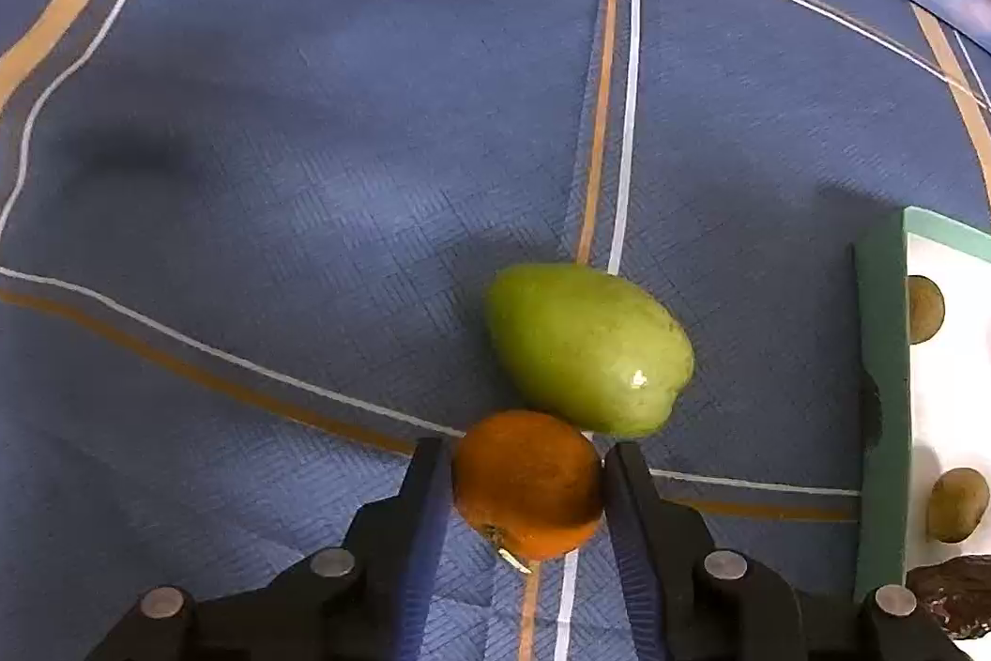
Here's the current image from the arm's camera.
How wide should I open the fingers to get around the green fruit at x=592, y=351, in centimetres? 3.4 centimetres
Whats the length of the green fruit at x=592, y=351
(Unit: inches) It's about 2.0 inches long.
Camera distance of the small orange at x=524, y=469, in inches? It's 4.5 inches away.
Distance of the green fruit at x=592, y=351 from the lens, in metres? The green fruit at x=592, y=351 sits about 0.124 metres away.
